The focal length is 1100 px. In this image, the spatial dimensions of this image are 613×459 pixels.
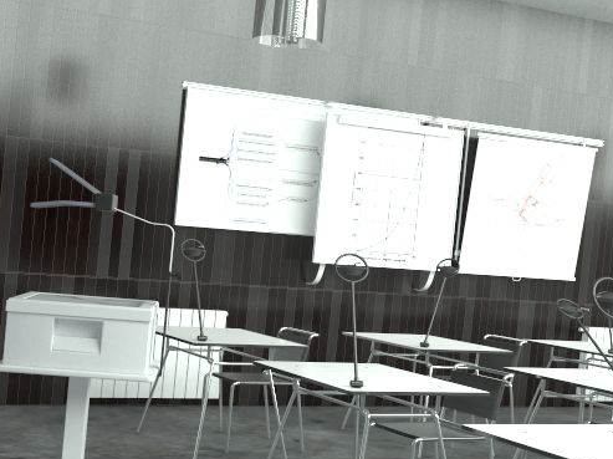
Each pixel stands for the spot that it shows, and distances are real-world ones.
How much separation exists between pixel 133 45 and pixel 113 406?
2.46m

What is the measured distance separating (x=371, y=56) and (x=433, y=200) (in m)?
1.18

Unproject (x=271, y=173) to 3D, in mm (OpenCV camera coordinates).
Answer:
(-252, -401, 7931)

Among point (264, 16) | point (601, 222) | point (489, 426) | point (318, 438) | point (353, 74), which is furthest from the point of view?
point (601, 222)

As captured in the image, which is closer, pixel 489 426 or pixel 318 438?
pixel 489 426

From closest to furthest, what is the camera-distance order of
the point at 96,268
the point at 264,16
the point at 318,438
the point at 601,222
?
the point at 264,16 → the point at 318,438 → the point at 96,268 → the point at 601,222

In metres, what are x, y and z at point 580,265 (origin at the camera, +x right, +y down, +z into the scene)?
(2.29, 0.31, 9.38)

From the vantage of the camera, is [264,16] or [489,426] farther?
[264,16]

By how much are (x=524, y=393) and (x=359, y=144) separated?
8.72 feet

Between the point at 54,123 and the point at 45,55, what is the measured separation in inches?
17.6

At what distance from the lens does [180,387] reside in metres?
7.61

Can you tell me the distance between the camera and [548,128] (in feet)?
30.1

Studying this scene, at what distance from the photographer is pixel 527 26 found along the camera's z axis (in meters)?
9.05

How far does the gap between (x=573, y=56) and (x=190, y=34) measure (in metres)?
3.42

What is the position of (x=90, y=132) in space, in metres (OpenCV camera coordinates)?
(-1.45, -0.65, 7.32)

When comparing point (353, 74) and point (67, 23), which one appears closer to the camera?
point (67, 23)

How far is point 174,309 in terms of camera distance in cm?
756

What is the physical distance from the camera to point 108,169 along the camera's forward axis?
24.2ft

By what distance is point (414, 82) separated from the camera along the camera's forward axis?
8.54 m

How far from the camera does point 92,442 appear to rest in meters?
6.17

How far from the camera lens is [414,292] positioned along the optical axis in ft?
28.2

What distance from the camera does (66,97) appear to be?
7242 millimetres

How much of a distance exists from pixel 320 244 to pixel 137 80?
1736 millimetres
